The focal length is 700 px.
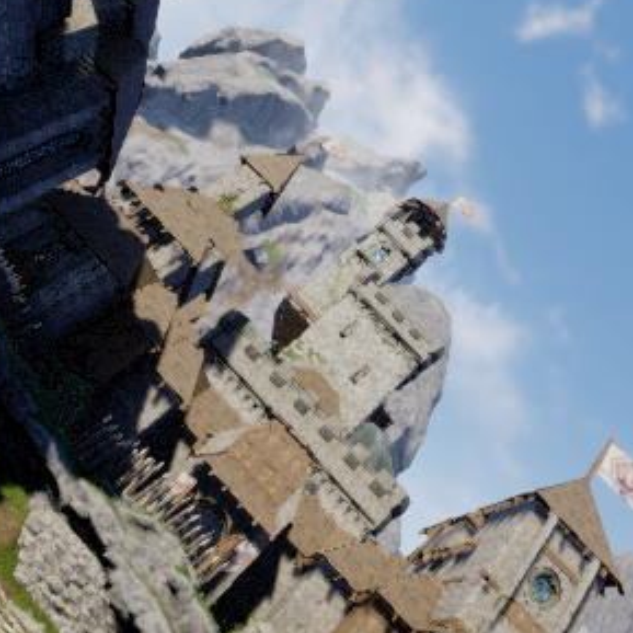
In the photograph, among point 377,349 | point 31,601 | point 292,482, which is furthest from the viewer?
point 377,349

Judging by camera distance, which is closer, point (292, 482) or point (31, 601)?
point (31, 601)

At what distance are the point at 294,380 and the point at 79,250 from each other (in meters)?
29.7

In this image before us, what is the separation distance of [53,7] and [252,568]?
32354 mm

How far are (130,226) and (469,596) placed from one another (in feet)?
87.8

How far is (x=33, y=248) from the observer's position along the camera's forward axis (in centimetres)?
3805

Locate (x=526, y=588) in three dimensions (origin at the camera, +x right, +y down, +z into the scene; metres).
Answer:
(11.43, 14.12, 38.02)

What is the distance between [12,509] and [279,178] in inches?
1311

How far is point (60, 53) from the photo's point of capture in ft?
78.1

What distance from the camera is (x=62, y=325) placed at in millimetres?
38591

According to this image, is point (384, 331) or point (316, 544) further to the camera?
point (384, 331)

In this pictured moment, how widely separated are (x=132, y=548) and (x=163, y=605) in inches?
102

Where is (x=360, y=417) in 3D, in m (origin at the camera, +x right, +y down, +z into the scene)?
(4.69, 8.81, 67.25)

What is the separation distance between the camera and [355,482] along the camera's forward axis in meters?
59.4

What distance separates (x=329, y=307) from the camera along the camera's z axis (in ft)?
241

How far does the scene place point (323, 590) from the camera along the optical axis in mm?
41653

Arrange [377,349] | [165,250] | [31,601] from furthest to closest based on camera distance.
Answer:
[377,349] → [165,250] → [31,601]

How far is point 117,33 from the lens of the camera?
30.7 metres

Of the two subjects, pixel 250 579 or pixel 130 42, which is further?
pixel 250 579

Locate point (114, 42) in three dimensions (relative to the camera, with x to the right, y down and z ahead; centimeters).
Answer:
(-808, -1155, 3005)

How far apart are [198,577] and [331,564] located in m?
8.25

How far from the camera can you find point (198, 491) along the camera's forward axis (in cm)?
4212

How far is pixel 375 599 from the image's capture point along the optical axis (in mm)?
39074
